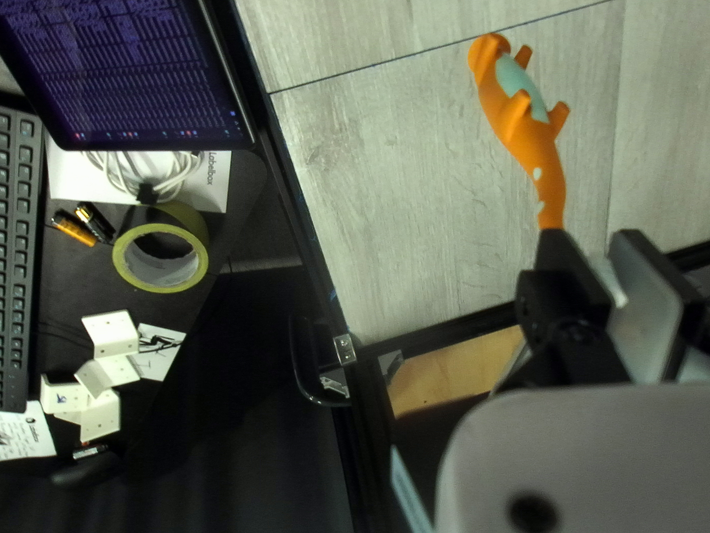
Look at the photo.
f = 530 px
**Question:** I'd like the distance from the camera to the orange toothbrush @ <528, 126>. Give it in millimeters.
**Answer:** 171

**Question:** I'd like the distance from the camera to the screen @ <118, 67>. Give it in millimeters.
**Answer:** 430

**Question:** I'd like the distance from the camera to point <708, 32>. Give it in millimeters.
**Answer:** 461

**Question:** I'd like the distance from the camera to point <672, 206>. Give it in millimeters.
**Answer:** 573

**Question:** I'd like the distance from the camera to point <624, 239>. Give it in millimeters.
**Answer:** 144

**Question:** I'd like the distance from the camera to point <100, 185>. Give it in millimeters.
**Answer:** 586

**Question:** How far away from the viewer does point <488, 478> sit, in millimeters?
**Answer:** 71

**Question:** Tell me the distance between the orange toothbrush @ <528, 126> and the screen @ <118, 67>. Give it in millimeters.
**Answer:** 372

